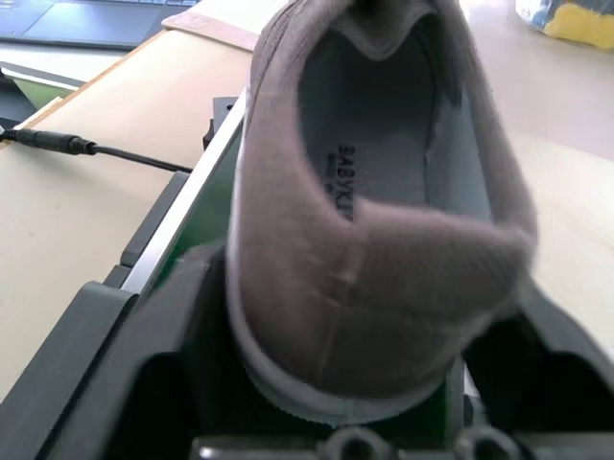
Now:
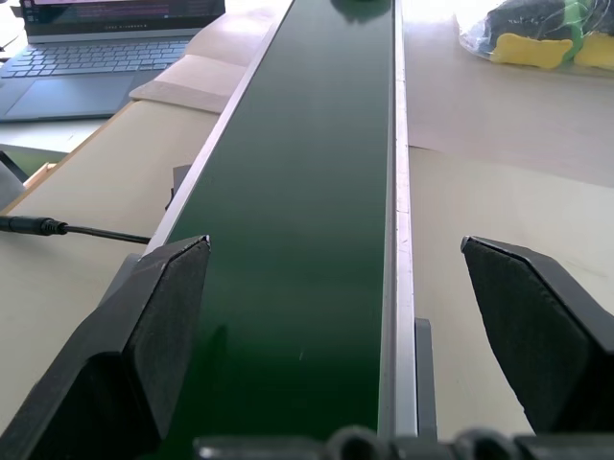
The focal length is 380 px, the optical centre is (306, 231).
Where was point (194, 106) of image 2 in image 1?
[231, 42]
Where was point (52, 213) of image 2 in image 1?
[78, 132]
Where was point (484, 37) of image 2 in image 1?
[542, 5]
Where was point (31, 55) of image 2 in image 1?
out of view
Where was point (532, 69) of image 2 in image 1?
[587, 47]
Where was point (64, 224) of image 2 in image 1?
[93, 144]
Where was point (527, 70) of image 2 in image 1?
[581, 47]
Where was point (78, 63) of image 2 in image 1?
out of view
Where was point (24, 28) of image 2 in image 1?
out of view
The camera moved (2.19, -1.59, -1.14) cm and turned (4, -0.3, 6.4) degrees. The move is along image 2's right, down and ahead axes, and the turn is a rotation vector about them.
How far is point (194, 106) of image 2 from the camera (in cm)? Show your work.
Same point in image 1: (231, 42)
Lens distortion: small
Without the rotation = (231, 42) rotated by (-4, 0.3, -6.4) degrees = (217, 83)
Parallax in x = 217 - 194 = 23 px
Pixels from centre = 217 - 306 = -89 px
Depth = (focal length * move right - pixels from centre * move ahead) / parallax = (380 * 2.19 - (-89) * (-1.14)) / 23 = (832.2 - 101.46) / 23 = 730.74 / 23 = 31.8 cm
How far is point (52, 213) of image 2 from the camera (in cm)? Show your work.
Same point in image 1: (78, 132)
Lens distortion: small
Without the rotation = (78, 132) rotated by (-4, 0.3, -6.4) degrees = (76, 185)
Parallax in y = 185 - 213 = -28 px
Pixels from centre = 185 - 231 = -46 px
Depth = (focal length * move down - pixels from centre * move ahead) / parallax = (380 * (-1.59) - (-46) * (-1.14)) / (-28) = (-604.2 - 52.44) / (-28) = -656.64 / (-28) = 23.5 cm
